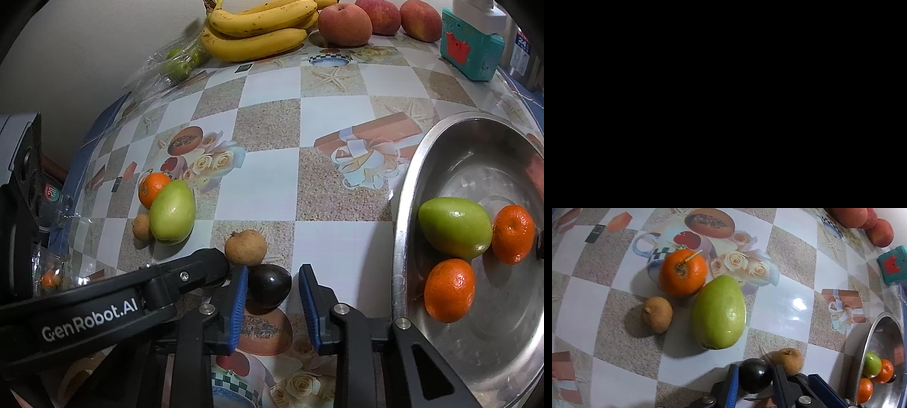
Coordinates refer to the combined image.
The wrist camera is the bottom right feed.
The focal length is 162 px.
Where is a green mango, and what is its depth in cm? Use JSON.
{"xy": [719, 313], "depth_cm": 9.8}
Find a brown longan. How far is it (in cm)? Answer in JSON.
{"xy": [789, 360], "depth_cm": 12.9}
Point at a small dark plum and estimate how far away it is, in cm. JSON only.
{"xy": [755, 376], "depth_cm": 11.7}
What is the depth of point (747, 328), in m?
0.141
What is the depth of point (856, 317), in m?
0.206
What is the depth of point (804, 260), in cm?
17.5
